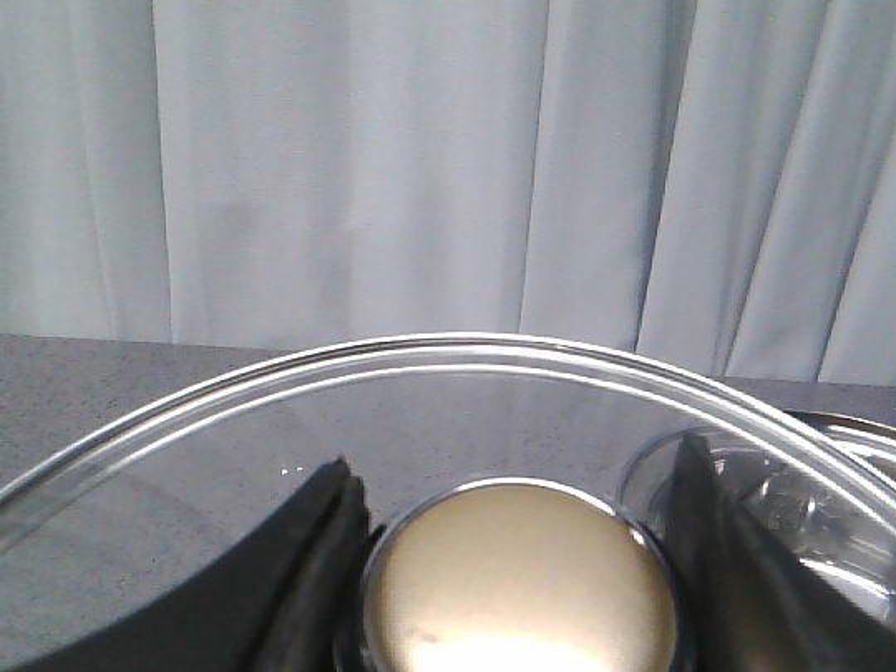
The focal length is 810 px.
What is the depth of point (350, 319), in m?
0.774
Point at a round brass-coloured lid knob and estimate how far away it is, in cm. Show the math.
Position in the image: (521, 629)
Endpoints: (369, 645), (670, 586)
Span in pixels = √((670 − 369)² + (645 − 586)²) = 307 px
Actual span ≈ 3.7 cm
Distance = focal length × actual span ÷ span in pixels = 810 × 3.7 ÷ 307 = 9.8 cm
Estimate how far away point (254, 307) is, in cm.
75.7
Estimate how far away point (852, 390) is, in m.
0.814
